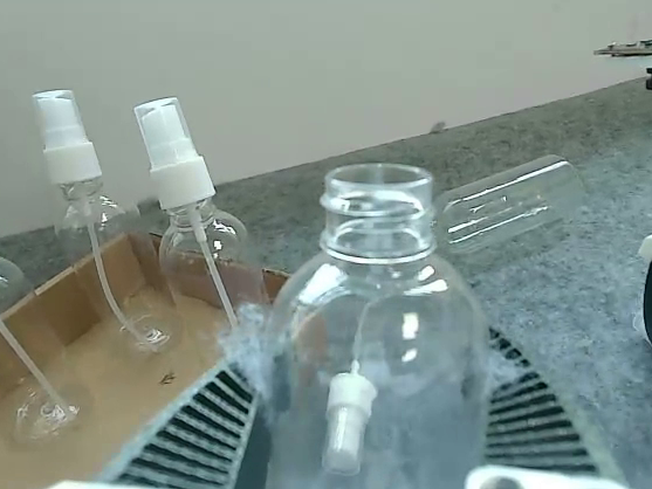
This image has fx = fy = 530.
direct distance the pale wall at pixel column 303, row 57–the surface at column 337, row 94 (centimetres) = 4
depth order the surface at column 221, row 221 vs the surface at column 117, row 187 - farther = surface at column 117, row 187
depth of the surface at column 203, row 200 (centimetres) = 22
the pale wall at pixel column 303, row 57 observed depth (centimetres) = 42
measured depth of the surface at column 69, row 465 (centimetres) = 25
